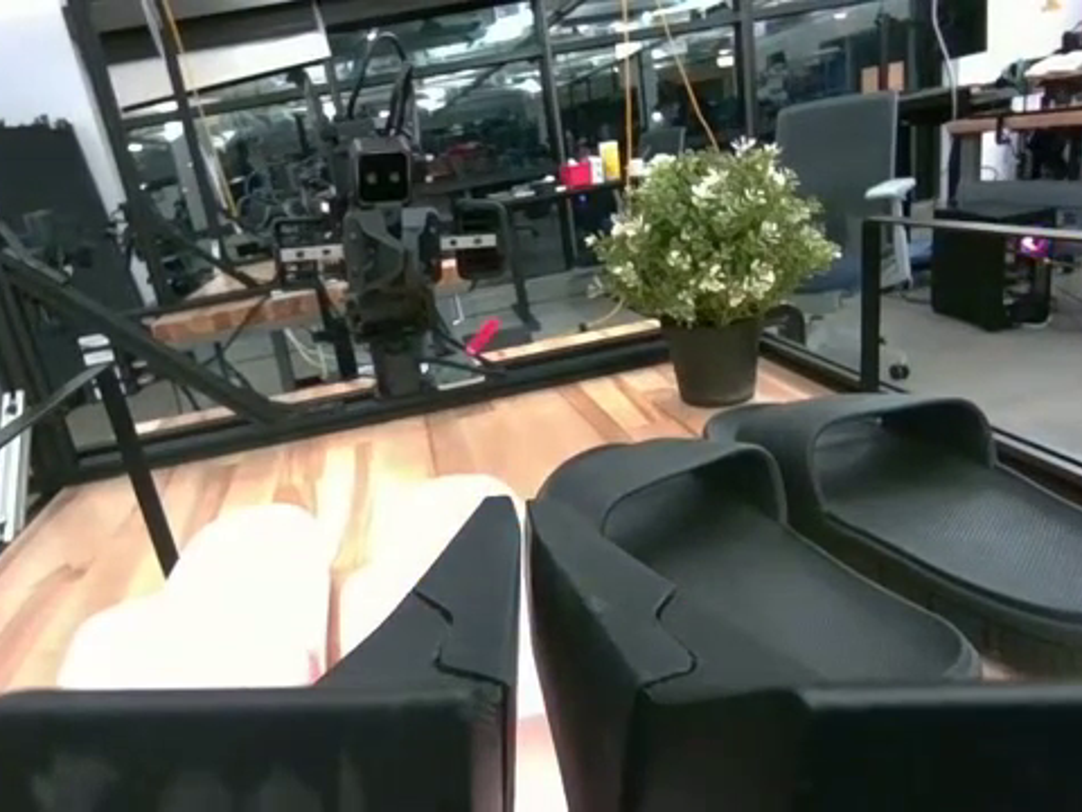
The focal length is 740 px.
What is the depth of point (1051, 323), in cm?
331.5
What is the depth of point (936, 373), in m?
3.002
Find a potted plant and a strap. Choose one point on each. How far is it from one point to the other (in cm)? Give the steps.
Potted plant: pixel (713, 246), depth ≈ 58.7 cm
Strap: pixel (945, 420), depth ≈ 36.5 cm
Offset in the image plane ≈ 14.0 cm
Depth offset = 58.7 - 36.5 = 22.2 cm
Straight-line distance = √(offset in the image plane² + depth offset²) = √(14.0² + 22.2²) = 26.2 cm
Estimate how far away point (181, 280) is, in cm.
233.5
